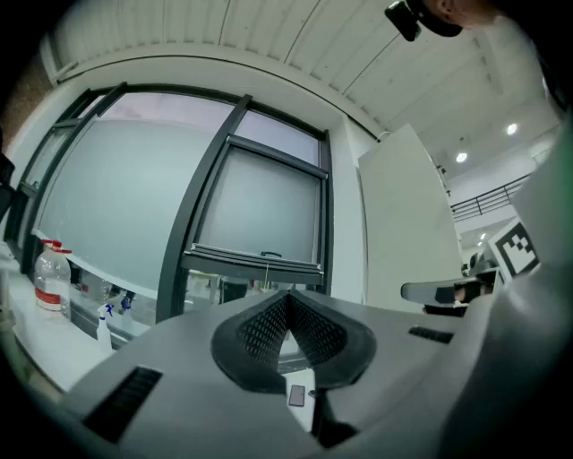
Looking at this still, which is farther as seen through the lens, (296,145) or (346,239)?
(296,145)

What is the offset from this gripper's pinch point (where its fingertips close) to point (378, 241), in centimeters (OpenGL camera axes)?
(45.3, -1.7, -50.1)

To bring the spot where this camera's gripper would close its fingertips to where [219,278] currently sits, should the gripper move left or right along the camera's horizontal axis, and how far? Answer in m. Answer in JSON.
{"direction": "left", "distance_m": 0.404}

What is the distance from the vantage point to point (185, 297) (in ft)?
1.977

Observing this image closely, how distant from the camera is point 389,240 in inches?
21.98

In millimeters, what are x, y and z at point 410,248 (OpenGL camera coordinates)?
(522, -89, -454)

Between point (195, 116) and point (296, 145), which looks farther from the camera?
point (296, 145)

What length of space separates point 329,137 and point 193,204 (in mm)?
1510

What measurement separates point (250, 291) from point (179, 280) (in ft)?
1.331

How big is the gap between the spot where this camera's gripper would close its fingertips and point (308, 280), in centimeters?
79.2

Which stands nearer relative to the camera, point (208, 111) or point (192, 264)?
point (192, 264)

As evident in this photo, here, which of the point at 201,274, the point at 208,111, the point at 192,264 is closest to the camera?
the point at 192,264

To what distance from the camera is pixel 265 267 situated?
743mm

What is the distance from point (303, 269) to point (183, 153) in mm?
1150

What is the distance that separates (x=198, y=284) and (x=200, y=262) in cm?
17.0

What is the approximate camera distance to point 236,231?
79.2 cm

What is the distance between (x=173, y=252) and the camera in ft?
1.724

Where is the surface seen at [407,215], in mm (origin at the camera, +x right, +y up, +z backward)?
(546, 55, -494)

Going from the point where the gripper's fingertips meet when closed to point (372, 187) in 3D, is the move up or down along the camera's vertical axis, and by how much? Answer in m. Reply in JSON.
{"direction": "up", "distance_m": 0.291}

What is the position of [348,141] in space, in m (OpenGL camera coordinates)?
(0.537, 0.760, -1.008)

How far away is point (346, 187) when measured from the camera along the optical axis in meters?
0.933

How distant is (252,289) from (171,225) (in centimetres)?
61.1

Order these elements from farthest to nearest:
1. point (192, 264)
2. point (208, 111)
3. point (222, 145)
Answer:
point (208, 111) → point (222, 145) → point (192, 264)

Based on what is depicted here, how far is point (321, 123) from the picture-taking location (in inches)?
51.76

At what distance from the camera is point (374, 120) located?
4.485 feet

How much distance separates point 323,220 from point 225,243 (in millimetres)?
696

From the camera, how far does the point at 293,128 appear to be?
4.398 ft
